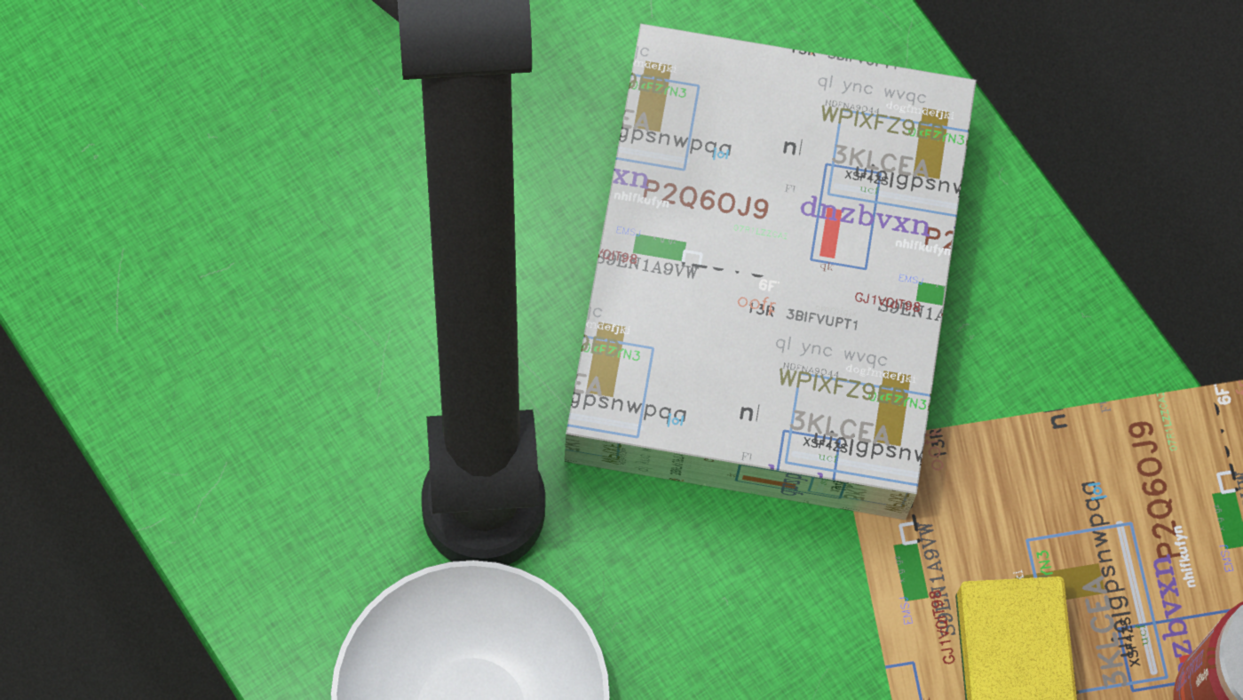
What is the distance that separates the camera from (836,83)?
1949 millimetres

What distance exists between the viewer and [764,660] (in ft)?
6.205

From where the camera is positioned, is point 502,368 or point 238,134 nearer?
point 502,368

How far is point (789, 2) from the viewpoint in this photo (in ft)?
6.652

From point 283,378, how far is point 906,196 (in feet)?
1.271

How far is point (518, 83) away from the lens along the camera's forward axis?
2.003 m

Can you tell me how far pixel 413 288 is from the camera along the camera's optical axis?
1958 millimetres

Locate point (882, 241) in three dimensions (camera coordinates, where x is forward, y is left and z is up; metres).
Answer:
(1.917, -0.155, 0.064)

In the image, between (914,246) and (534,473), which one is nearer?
(534,473)

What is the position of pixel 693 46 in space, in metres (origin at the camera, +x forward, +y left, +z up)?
(1.953, -0.044, 0.183)

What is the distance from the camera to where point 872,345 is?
6.220 ft

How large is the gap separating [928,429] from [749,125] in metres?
0.211

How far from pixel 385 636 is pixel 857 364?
317 mm

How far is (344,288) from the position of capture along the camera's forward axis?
1.956 meters

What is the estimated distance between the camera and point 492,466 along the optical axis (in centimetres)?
178.2

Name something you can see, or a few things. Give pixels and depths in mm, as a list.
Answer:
- box [771, 273]: 1908 mm

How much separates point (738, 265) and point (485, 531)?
0.217m

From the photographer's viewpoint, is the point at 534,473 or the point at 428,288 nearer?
the point at 534,473
